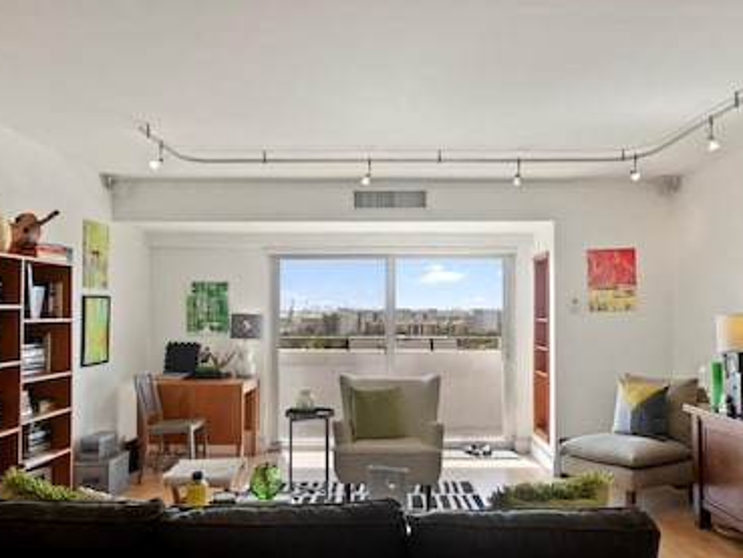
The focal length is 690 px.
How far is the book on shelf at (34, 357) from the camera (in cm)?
447.1
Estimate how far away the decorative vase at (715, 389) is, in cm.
444.5
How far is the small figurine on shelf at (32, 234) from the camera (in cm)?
420.3
